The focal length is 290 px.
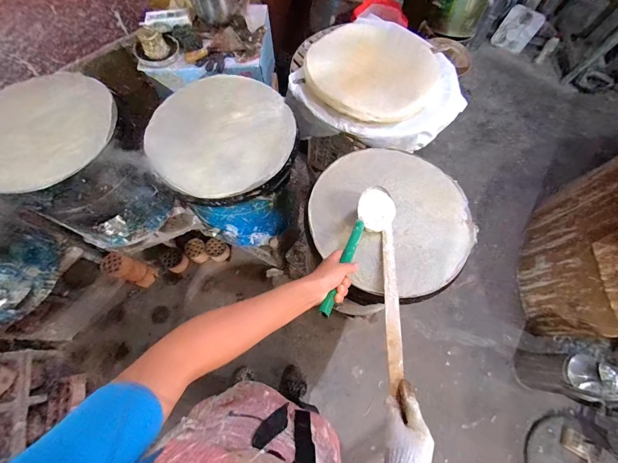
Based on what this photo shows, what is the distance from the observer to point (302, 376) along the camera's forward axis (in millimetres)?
1228

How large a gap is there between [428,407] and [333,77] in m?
1.28

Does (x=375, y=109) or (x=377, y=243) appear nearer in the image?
(x=377, y=243)

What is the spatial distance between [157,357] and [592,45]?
8.098 ft

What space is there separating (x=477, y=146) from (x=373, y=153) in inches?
48.09

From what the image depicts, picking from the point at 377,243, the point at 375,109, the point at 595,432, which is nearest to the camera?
the point at 377,243

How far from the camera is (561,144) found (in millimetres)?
1557

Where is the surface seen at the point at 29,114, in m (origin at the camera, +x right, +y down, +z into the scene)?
(-0.655, -0.276, 0.682)

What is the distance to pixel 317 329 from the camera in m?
1.31

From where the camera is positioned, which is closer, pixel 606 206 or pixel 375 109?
pixel 375 109

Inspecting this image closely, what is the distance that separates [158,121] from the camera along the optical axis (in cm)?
70.4

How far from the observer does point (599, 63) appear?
1527 millimetres

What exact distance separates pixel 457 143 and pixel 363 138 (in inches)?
45.69

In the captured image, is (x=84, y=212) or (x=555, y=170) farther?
(x=555, y=170)

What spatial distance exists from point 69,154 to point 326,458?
2.769 ft

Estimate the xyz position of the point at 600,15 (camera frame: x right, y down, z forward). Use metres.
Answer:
(1.568, -1.160, 1.563)

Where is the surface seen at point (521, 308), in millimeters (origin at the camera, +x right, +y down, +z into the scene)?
(976, 354, 1331)

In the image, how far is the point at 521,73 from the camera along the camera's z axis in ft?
5.46

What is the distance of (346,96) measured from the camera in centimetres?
73.8

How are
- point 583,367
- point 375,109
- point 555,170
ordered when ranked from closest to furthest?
point 375,109 < point 583,367 < point 555,170

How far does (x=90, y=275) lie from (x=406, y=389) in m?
1.23

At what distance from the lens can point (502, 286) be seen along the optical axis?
1.38 m

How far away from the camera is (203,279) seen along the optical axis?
4.481ft
